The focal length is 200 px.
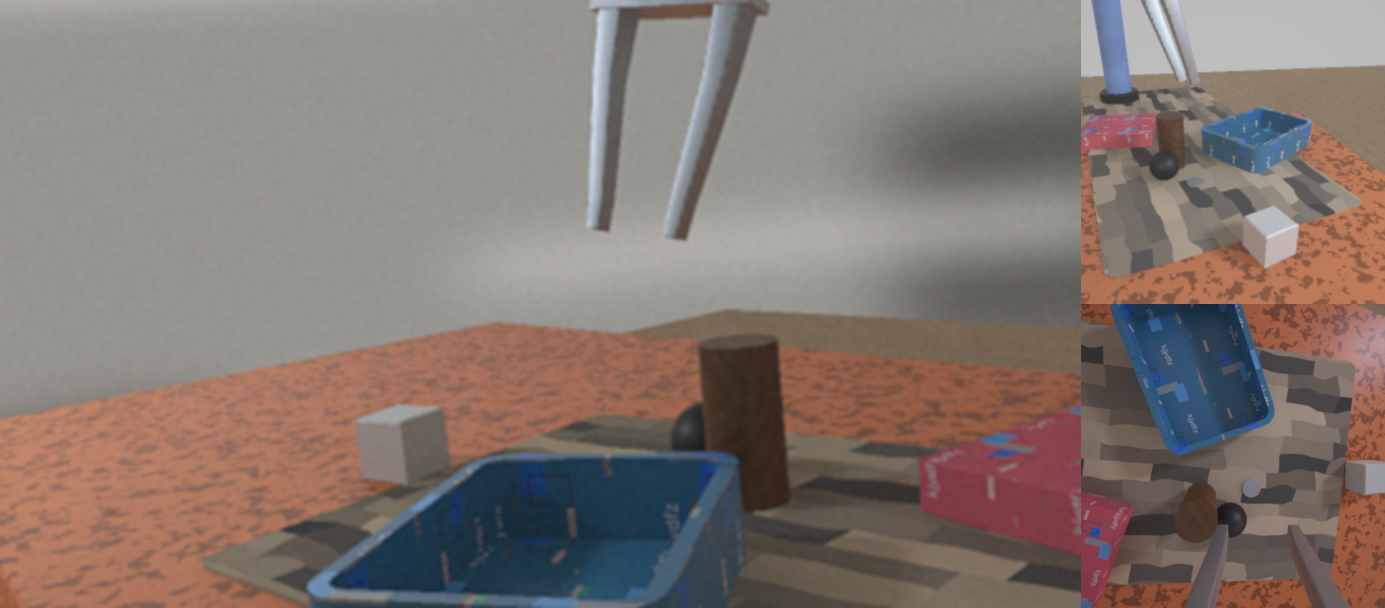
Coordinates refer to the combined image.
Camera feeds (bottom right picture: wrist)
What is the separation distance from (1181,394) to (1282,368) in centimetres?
12.8

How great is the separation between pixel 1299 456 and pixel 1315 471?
3.1 cm

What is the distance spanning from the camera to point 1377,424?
0.271 m

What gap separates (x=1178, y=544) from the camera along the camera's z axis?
9.99 inches

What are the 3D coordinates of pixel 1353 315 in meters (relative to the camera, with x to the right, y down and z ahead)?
(0.157, -0.183, 0.254)

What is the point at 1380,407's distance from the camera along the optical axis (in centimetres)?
26.9

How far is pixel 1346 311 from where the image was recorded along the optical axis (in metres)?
0.253

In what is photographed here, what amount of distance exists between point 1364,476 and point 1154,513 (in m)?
0.257

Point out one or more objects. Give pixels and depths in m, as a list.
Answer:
- coin (1251,487): 0.255 m
- tray (1196,370): 0.235 m
- block (1368,477): 0.235 m
- ball (1232,518): 0.219 m
- cylinder (1196,513): 0.175 m

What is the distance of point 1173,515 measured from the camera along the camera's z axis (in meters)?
0.250

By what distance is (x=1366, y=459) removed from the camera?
0.273m

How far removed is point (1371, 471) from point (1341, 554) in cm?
13.3

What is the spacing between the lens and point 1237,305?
0.199m

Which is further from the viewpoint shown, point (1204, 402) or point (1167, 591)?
point (1167, 591)

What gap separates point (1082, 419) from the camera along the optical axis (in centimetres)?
23.1

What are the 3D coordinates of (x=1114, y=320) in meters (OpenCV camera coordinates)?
(-0.108, -0.124, 0.189)
